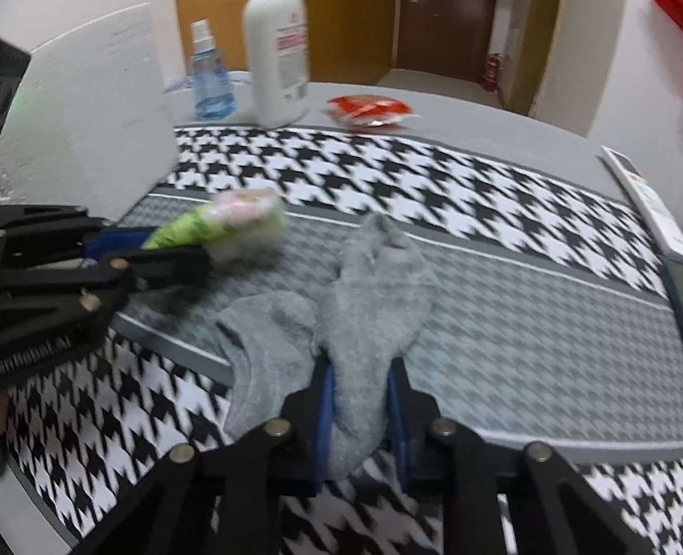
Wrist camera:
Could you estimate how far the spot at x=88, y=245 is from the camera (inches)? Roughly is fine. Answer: 5
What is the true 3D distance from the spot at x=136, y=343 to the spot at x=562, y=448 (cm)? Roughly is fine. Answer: 22
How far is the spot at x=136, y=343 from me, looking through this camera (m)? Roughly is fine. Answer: 0.14
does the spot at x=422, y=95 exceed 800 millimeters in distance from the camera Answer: no
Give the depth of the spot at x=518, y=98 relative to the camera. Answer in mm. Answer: 2002
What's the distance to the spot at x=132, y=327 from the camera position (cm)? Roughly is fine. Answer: 15
